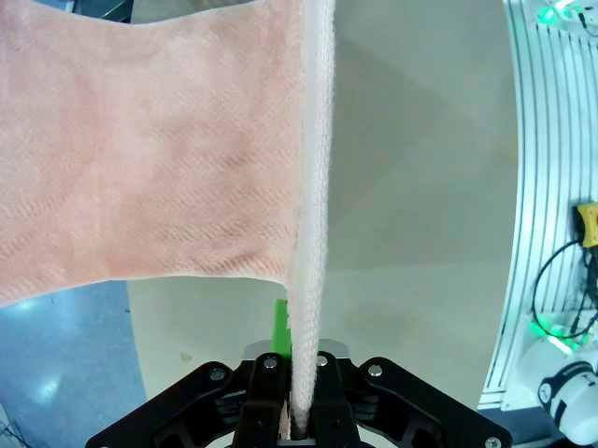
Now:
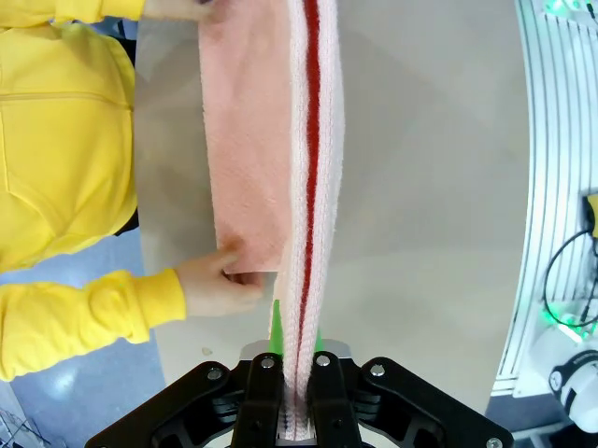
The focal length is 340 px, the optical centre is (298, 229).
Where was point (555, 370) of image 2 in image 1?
[544, 381]
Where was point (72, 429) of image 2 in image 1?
[55, 436]
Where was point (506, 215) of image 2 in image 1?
[494, 222]
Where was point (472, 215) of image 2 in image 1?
[458, 222]
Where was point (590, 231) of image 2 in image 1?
[580, 242]
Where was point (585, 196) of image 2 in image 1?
[575, 206]
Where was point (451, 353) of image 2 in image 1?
[437, 364]
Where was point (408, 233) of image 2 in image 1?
[393, 240]
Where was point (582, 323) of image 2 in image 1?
[572, 334]
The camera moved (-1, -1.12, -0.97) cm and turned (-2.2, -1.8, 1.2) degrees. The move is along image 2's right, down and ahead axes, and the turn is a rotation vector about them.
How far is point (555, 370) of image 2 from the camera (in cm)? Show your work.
In image 1: (544, 381)
Lens distortion: too large to triangulate
Depth by eye ≈ 47.9 cm
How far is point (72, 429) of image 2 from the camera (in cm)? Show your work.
In image 1: (55, 436)
Lens distortion: too large to triangulate
Depth by eye ≈ 201.8 cm
